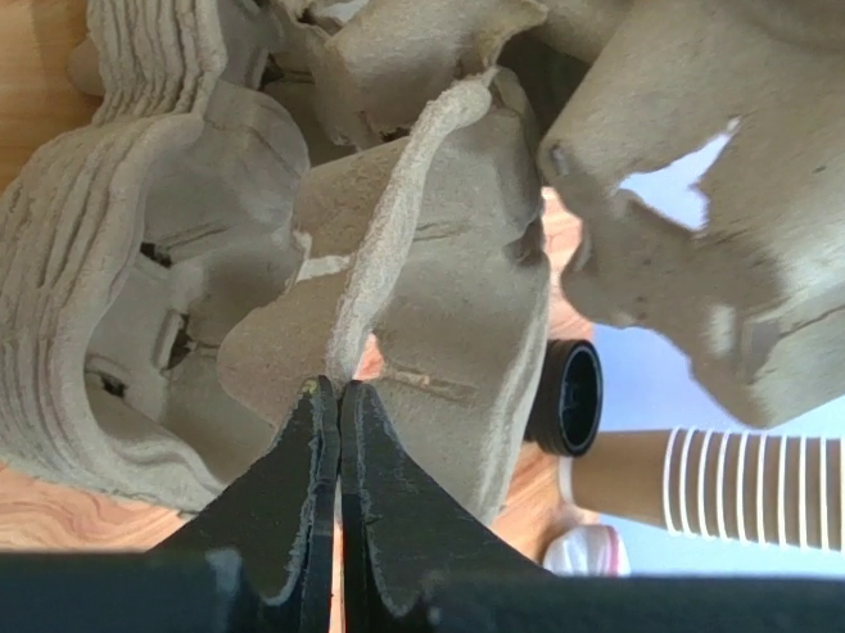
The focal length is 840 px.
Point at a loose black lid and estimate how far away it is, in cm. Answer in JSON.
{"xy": [568, 396], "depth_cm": 64.5}
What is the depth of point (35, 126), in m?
0.281
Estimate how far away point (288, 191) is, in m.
0.263
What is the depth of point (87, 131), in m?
0.237
